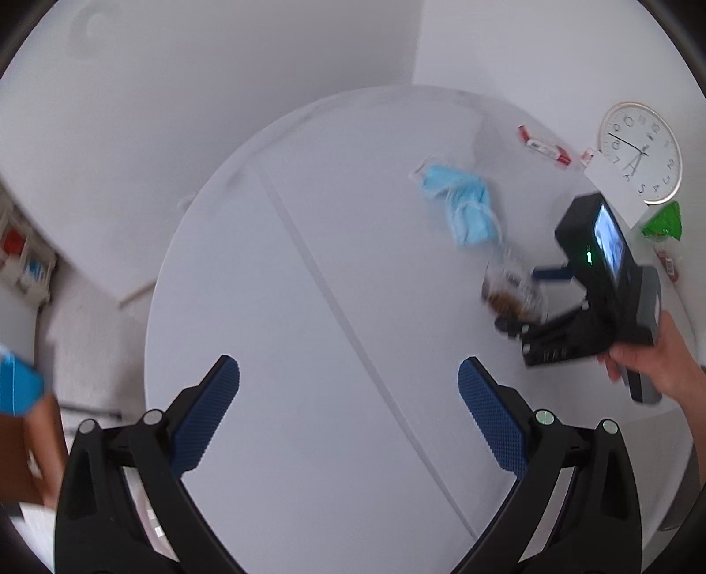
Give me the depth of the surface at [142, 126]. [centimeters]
56.3
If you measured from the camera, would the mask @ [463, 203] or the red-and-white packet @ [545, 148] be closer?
mask
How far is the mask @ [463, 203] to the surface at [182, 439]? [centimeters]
35.1
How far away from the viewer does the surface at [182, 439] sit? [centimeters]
6.3
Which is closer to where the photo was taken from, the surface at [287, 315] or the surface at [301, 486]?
surface at [301, 486]
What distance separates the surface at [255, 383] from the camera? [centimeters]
23.5
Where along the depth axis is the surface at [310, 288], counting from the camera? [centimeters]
28.5
